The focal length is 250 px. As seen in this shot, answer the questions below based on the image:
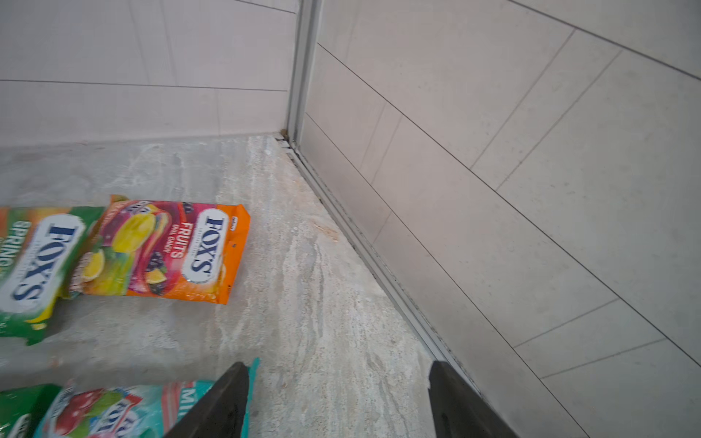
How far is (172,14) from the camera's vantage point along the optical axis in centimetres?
34.4

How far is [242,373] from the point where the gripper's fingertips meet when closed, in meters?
0.034

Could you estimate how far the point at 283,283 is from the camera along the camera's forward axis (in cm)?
32.5

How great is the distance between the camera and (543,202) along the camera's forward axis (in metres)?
0.220

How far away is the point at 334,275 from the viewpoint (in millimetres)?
353

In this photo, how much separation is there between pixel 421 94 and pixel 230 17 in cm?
31.9

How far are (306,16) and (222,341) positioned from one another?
1.559 feet

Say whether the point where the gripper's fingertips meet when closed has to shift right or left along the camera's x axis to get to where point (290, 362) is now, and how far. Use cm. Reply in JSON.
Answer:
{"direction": "left", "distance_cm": 5.0}

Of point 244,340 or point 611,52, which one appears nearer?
point 611,52

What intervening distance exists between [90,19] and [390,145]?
1.347 ft

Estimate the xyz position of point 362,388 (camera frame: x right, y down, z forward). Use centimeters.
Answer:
(2.7, 15.7, 27.1)

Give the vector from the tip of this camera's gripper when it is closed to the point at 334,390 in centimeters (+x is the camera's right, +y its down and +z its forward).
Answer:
(-0.2, 10.3, 16.7)

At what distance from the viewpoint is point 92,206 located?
32.0 cm

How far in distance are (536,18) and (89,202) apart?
1.682 ft

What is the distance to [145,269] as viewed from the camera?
0.258 m

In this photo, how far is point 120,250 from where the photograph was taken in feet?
0.856

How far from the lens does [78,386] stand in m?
0.211

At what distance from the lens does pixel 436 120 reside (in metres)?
0.288

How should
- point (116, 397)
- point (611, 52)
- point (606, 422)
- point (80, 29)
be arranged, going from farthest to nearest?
1. point (80, 29)
2. point (606, 422)
3. point (116, 397)
4. point (611, 52)

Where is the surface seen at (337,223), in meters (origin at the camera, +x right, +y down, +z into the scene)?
(-0.001, -0.020, 0.427)

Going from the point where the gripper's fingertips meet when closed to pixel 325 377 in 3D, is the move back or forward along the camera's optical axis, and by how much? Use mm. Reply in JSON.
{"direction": "forward", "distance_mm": 173}

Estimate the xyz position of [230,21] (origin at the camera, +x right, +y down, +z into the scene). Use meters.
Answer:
(-0.166, -0.312, 0.382)

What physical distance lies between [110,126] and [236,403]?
0.502 metres

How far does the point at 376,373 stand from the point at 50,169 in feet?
1.626

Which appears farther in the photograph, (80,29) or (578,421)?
(80,29)

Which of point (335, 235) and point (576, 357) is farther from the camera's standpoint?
point (335, 235)

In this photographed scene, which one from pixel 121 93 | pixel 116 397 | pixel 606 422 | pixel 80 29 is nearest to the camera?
pixel 116 397
